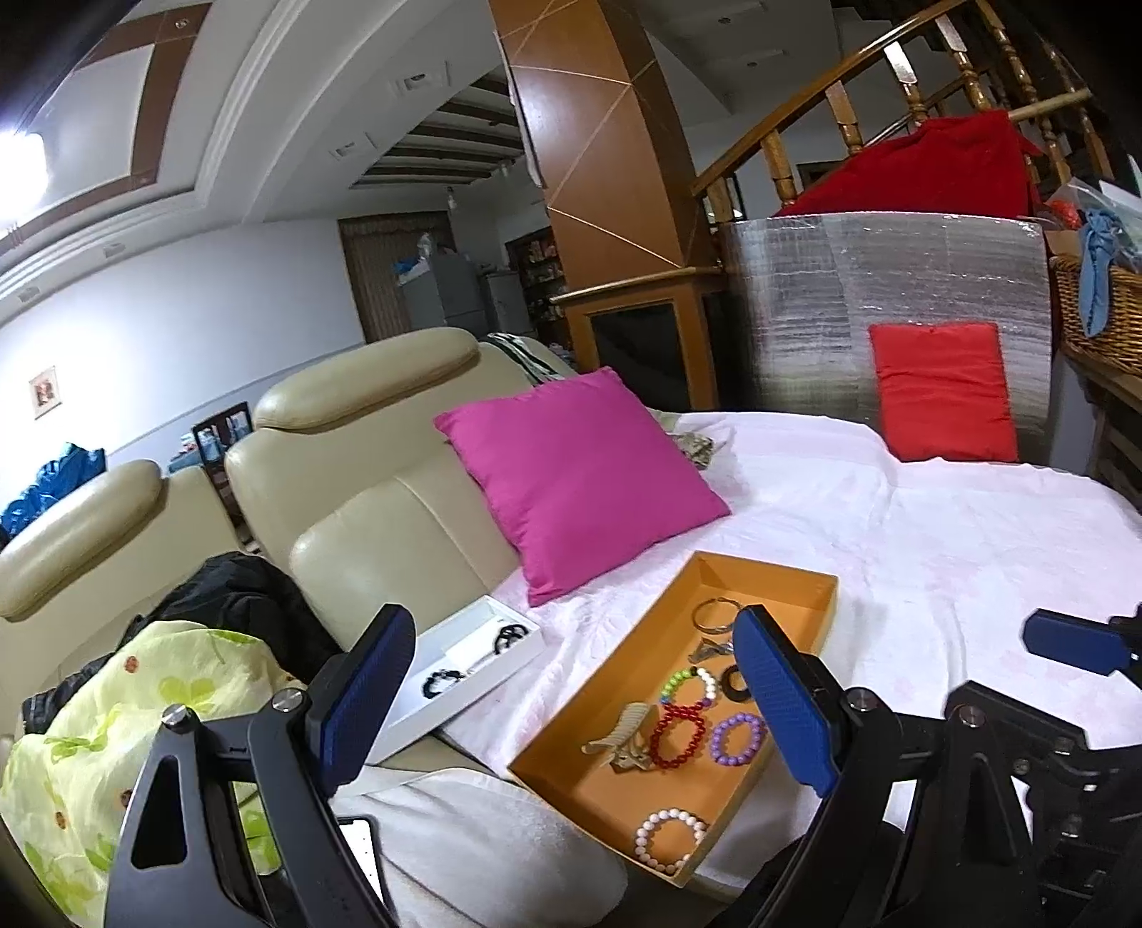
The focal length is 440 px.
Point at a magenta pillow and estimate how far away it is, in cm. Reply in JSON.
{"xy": [584, 481], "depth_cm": 68.0}
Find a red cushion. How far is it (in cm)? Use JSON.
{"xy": [921, 359], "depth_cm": 81.8}
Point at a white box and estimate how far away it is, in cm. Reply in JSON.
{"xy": [450, 646], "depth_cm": 60.2}
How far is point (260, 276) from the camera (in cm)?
301.8
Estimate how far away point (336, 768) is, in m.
0.064
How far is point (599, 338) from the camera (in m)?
1.238
